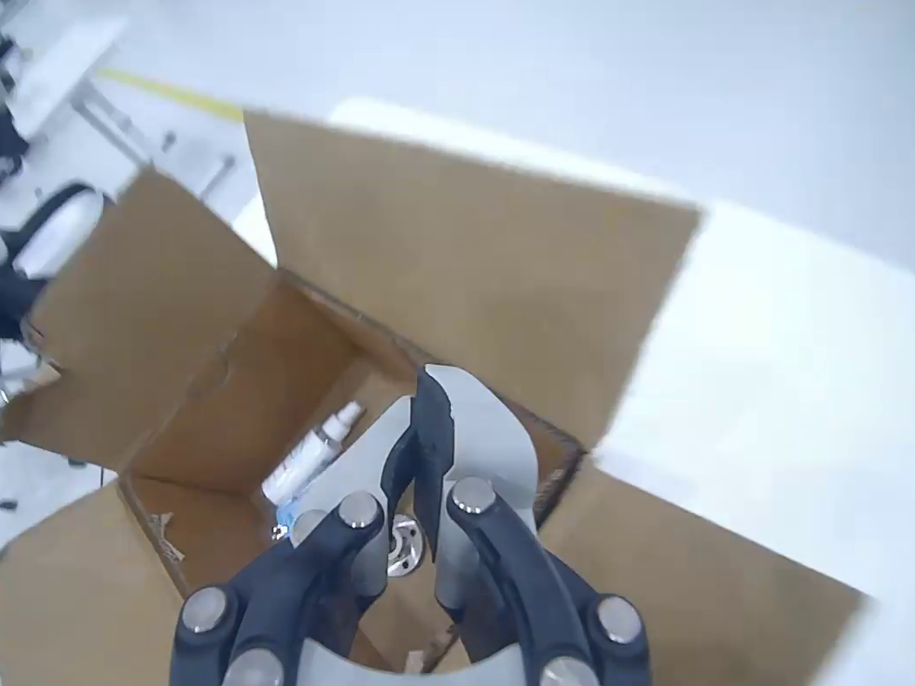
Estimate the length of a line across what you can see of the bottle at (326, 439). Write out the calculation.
True size ≈ 13.6 cm
Edge pixels: (267, 499), (361, 405)
Size in pixels = √((361 − 267)² + (499 − 405)²) = 133 px
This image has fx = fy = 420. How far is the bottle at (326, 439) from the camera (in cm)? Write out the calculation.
Distance = focal length × true size ÷ size in pixels = 420 × 13.6 ÷ 133 = 42.9 cm
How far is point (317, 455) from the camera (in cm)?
43.0
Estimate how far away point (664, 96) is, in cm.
118.7
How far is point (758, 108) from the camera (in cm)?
106.0
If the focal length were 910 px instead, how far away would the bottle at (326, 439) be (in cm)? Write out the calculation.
Distance = focal length × true size ÷ size in pixels = 910 × 13.6 ÷ 133 = 93.1 cm
